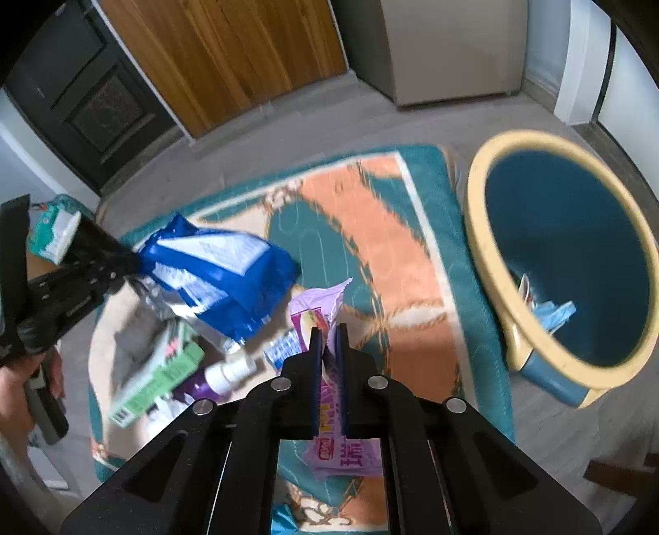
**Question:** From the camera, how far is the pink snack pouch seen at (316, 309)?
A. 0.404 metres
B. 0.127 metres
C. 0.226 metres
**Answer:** B. 0.127 metres

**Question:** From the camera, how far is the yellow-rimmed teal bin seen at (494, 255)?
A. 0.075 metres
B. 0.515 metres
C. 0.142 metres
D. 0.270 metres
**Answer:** C. 0.142 metres

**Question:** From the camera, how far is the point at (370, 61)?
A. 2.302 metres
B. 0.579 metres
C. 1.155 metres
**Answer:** B. 0.579 metres

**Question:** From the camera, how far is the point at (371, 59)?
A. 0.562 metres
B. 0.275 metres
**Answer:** A. 0.562 metres

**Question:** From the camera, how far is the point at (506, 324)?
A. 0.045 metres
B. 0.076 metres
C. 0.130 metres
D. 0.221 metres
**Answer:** C. 0.130 metres

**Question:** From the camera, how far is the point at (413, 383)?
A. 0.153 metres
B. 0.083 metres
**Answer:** A. 0.153 metres

